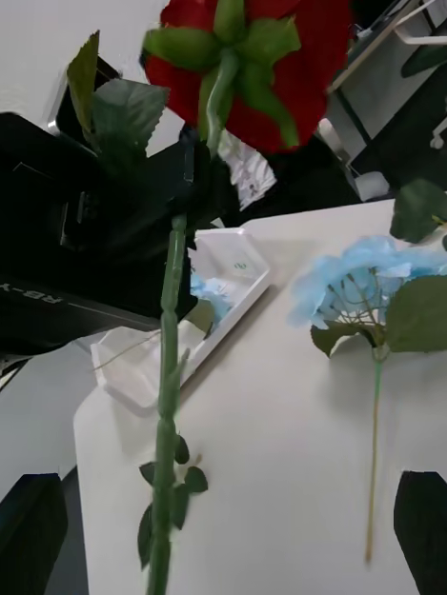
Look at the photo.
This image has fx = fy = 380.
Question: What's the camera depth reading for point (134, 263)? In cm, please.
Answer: 15.9

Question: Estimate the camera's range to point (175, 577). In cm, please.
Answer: 39.3

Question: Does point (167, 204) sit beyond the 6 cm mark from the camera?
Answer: Yes

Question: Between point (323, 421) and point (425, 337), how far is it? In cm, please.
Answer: 13.7

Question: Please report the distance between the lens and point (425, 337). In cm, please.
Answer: 35.6

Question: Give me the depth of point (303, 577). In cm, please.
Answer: 30.6

